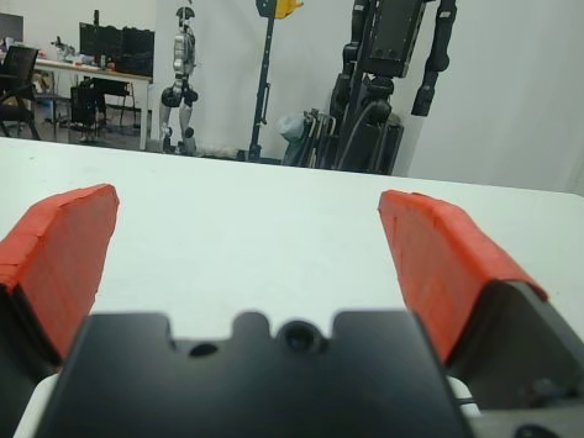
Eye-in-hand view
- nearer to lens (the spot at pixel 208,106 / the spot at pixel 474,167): The spot at pixel 474,167.
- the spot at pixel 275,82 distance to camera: 2.8 meters.
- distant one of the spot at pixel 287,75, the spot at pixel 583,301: The spot at pixel 287,75.
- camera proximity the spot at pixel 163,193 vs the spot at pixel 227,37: The spot at pixel 163,193.
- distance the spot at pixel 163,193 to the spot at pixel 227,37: 2.6 meters.
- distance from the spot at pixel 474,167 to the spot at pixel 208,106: 1.9 meters.
